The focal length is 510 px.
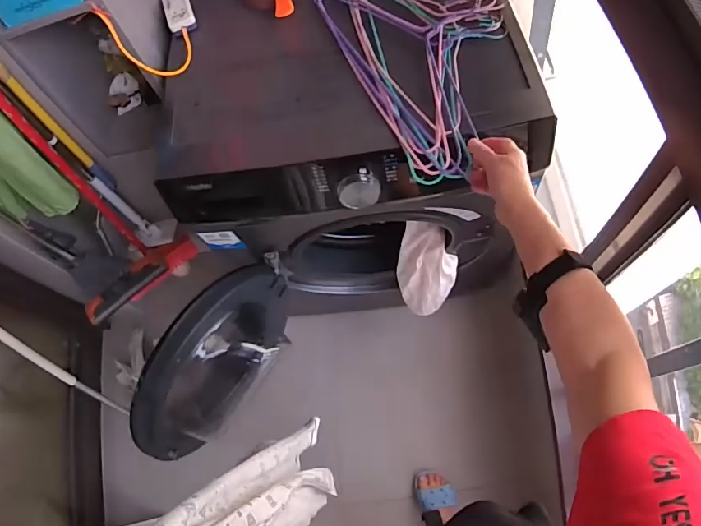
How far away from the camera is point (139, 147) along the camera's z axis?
3.621 feet

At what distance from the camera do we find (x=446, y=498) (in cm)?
126.0

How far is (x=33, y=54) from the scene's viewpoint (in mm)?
737

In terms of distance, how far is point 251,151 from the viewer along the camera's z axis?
0.694 m

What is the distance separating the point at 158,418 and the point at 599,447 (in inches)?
30.07

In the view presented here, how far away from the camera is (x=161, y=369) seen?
803 millimetres

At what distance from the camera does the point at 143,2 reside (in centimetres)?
75.3

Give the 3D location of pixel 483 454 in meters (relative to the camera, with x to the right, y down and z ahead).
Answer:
(0.397, 0.599, 1.430)

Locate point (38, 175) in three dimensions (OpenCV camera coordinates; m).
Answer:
(-0.621, -0.145, 0.861)

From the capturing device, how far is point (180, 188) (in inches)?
28.05

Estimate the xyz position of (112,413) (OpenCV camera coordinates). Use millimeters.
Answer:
(-761, 532, 1490)

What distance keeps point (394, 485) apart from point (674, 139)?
1.226 metres

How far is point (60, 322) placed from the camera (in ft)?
4.638

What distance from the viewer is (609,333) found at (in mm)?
385
